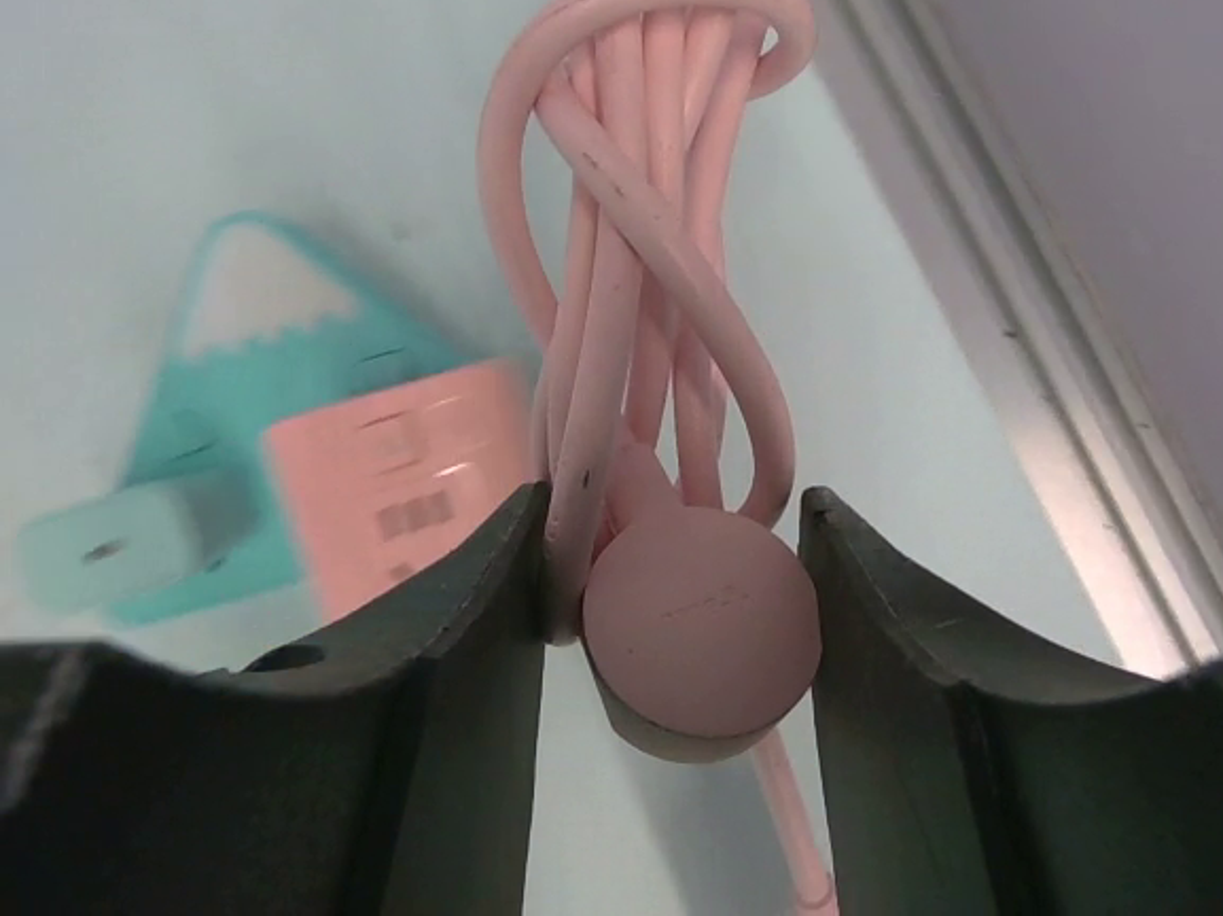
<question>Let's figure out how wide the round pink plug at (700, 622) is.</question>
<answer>3.3 cm</answer>
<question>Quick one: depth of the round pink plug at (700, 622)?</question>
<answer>11.5 cm</answer>
